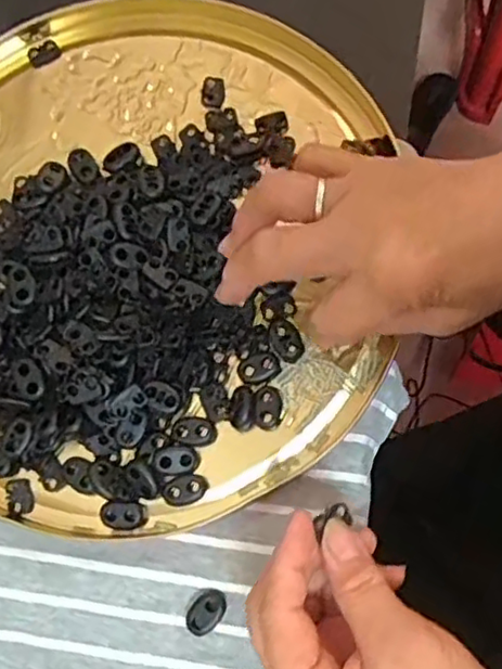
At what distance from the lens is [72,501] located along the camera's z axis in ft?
1.155

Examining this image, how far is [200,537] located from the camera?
1.108ft

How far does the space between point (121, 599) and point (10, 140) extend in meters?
0.262

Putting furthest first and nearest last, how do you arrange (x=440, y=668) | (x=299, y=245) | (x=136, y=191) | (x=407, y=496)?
1. (x=407, y=496)
2. (x=136, y=191)
3. (x=299, y=245)
4. (x=440, y=668)

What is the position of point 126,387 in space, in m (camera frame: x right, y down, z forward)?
(-0.061, 0.027, 0.345)

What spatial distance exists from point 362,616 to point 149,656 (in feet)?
0.410

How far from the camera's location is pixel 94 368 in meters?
0.343

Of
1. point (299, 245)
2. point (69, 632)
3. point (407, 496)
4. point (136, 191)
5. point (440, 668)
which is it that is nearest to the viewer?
point (440, 668)

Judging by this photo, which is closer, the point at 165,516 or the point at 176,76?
the point at 165,516

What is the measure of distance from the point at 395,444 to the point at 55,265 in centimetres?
25.3

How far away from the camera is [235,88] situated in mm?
406

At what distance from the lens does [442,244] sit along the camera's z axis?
0.279 metres

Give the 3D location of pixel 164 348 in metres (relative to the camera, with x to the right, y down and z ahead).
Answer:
(-0.042, 0.008, 0.349)

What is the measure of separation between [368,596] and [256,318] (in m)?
0.159

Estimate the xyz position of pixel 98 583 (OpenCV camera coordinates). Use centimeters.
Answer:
(-7.5, 12.4, 33.8)

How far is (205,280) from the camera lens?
0.362 meters

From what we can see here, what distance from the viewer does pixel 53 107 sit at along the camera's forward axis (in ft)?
1.369

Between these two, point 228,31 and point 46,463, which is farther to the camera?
point 228,31

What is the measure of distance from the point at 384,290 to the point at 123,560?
0.604ft

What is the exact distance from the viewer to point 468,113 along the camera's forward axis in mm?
1229

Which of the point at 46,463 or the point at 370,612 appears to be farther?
the point at 46,463

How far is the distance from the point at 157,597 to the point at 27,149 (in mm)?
257

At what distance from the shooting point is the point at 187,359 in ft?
1.168
